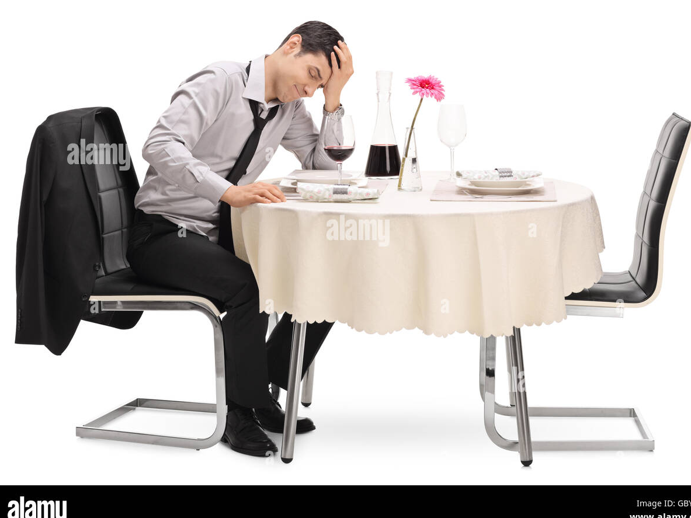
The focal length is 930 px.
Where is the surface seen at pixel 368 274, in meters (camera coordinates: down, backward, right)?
(0.05, -3.27, 0.08)

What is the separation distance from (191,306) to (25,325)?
26.7 inches

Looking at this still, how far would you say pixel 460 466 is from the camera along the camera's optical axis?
3651 mm

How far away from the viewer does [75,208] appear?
3787 mm

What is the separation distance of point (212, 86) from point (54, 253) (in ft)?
3.08

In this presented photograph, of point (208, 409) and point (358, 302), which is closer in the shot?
point (358, 302)

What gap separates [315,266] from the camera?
334 cm

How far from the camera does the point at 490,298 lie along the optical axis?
10.8 ft

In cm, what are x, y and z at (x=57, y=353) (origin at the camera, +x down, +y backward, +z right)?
(39, -384, -119)

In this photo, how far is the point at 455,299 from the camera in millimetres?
3292

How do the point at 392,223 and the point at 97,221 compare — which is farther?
the point at 97,221

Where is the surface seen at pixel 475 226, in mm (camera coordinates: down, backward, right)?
(-115, -3248, 456)

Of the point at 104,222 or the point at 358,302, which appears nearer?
the point at 358,302

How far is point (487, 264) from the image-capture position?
10.7 ft

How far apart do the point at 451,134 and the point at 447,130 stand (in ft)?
0.07

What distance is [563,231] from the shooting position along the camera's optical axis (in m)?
3.49

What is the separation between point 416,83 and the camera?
3.77 m

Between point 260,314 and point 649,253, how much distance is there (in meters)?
1.64

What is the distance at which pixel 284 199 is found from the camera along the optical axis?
349 centimetres

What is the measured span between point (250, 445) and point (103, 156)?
1.40m

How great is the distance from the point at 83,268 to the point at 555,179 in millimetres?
2093
